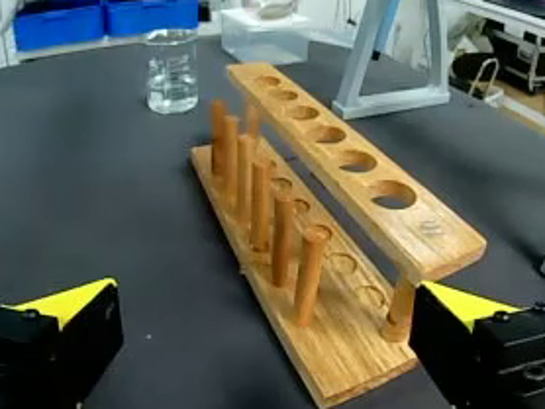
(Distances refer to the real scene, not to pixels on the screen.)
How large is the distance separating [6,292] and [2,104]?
0.362 meters

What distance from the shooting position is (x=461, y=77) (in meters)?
1.493

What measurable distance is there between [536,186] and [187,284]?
312 millimetres

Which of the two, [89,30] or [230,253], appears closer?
[230,253]

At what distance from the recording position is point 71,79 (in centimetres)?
53.6

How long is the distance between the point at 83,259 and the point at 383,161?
0.645 ft

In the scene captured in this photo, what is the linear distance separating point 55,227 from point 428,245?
0.826 ft

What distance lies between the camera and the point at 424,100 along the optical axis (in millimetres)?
467

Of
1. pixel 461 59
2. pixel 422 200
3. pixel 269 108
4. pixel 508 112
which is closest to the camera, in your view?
pixel 422 200

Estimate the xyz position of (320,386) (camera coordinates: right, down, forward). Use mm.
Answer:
(21, 84, 175)

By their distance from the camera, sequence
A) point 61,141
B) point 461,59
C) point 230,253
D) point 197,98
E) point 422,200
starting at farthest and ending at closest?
1. point 461,59
2. point 197,98
3. point 61,141
4. point 230,253
5. point 422,200

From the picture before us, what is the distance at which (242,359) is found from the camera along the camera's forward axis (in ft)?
0.663

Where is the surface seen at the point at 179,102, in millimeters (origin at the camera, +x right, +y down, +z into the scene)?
(-103, -111, 438)

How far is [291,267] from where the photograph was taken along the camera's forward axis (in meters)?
0.235

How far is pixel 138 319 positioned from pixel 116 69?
47.1 centimetres

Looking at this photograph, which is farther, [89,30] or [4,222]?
[89,30]

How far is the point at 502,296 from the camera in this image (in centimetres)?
22.9

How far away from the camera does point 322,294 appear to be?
22.2 cm

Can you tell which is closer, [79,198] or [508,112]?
[79,198]

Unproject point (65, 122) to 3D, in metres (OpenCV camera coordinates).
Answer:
(-0.233, -0.086, 0.418)

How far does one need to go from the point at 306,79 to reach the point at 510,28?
328.1 cm

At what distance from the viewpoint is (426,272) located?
0.138 m

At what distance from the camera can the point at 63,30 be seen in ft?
4.856
